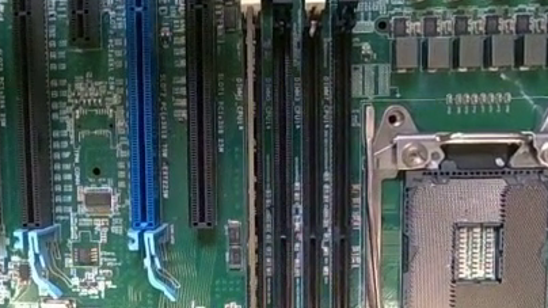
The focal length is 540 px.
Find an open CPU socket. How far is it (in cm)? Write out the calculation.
Position in the image: (476, 247)
Opposite edges: (407, 248), (547, 253)
Size in the image = √((547 - 407)² + (253 - 248)²) = 140 px
True size ≈ 4.8 cm
Depth = focal length · true size / size in the image = 540 · 4.8 / 140 = 18.5 cm
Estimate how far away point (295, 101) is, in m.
0.186
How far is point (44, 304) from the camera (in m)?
0.200
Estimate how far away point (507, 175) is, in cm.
18.2
